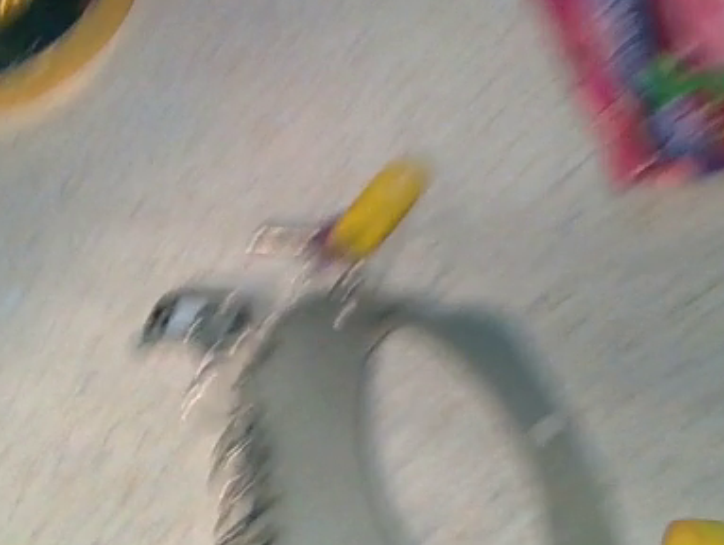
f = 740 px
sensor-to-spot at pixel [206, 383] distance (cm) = 30
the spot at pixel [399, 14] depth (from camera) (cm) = 36
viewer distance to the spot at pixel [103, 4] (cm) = 41
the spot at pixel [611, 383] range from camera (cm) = 26
